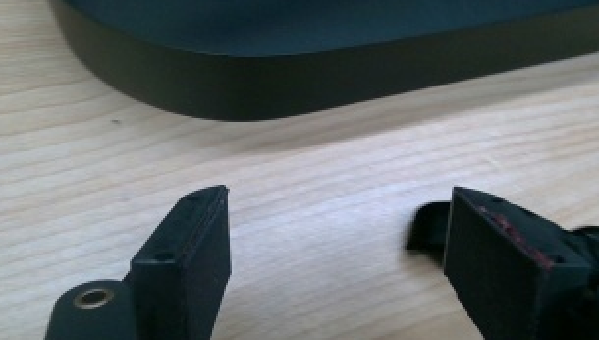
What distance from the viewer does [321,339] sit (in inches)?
4.43

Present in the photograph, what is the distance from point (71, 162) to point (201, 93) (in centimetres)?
4.7

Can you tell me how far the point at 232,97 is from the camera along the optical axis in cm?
13.9

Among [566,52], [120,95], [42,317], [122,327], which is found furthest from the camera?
[566,52]

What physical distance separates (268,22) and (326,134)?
5.9cm

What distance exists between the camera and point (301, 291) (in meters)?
0.119

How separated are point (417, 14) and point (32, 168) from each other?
6.37 inches

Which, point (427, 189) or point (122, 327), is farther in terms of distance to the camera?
point (427, 189)

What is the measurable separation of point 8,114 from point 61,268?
61 millimetres

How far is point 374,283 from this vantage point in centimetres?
12.3

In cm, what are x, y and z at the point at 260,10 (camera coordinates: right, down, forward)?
(-1.6, -6.6, 18.1)

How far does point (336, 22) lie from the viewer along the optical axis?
182 millimetres

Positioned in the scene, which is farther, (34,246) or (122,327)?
(34,246)

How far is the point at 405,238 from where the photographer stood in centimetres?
13.2

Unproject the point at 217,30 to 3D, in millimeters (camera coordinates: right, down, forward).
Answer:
(-33, -55, 172)

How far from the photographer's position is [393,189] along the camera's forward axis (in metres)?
0.141

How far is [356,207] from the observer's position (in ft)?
0.448

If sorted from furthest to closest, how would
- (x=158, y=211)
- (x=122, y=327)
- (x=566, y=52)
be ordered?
(x=566, y=52) > (x=158, y=211) > (x=122, y=327)

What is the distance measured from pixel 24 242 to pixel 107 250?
23 mm

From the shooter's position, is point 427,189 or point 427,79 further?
point 427,79

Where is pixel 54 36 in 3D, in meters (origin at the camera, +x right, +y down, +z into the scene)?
(-0.094, -0.051, 0.163)

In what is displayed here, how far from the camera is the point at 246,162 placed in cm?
14.1

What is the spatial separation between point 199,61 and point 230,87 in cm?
1.3
